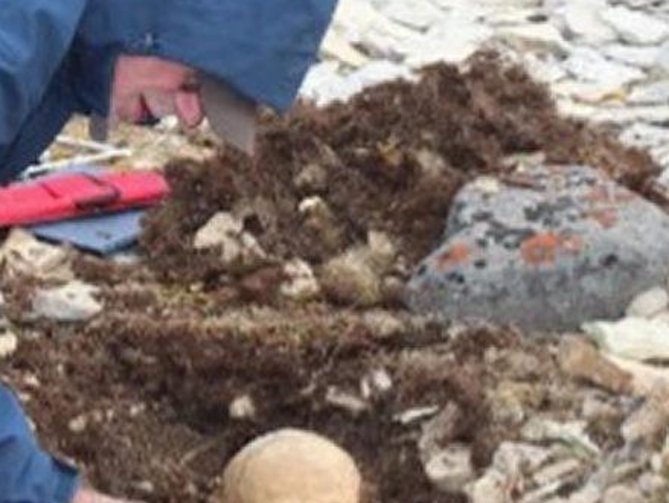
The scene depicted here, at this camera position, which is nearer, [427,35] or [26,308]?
[26,308]

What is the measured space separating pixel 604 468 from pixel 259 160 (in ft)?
6.55

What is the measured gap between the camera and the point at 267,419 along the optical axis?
18.2 ft

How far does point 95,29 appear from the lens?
13.5 ft

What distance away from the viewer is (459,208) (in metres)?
6.23

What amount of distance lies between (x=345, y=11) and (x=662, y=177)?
2183 millimetres

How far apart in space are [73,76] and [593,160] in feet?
9.01

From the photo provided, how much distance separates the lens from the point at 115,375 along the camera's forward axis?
5.67 meters

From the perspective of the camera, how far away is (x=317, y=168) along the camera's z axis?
6.67 m

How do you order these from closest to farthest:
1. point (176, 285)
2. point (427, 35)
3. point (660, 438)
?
point (660, 438) → point (176, 285) → point (427, 35)

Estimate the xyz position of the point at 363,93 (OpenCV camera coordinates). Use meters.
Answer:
(0.09, -0.47, 7.07)

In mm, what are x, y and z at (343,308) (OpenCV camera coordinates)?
(23, 144, 6038)

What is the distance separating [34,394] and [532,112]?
6.95ft

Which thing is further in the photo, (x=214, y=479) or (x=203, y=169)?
(x=203, y=169)

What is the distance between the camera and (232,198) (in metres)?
6.60

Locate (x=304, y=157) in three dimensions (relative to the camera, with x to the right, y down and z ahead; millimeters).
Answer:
(-86, -263, 6728)

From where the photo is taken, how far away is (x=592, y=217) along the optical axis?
6.01m

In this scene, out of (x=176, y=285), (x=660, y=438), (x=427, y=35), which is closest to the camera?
(x=660, y=438)

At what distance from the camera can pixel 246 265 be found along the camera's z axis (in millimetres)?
6269

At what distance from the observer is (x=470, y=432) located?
5240 millimetres

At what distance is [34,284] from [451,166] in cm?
124

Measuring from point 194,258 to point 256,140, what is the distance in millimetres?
556
